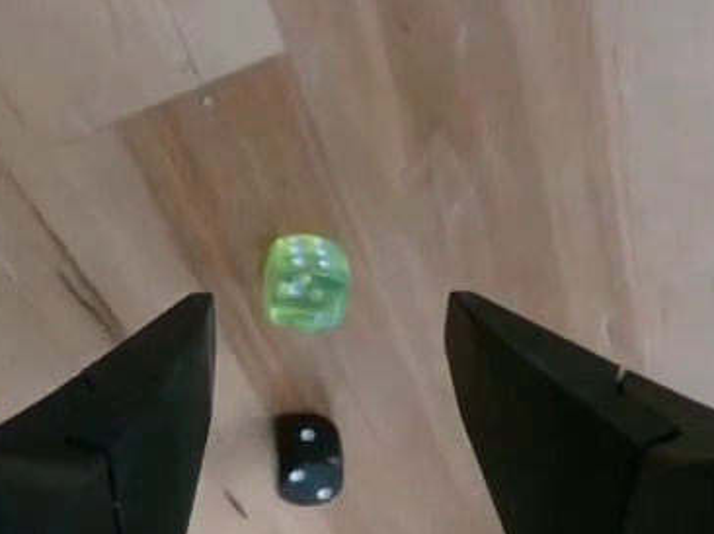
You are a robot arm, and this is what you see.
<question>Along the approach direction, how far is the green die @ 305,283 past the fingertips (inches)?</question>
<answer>0.4 in</answer>
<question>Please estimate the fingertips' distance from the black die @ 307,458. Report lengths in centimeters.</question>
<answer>4.5 cm</answer>
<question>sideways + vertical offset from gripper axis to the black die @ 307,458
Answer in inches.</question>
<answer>left by 0.2 in, down by 1.7 in</answer>
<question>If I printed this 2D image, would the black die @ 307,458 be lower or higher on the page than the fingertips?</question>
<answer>lower</answer>
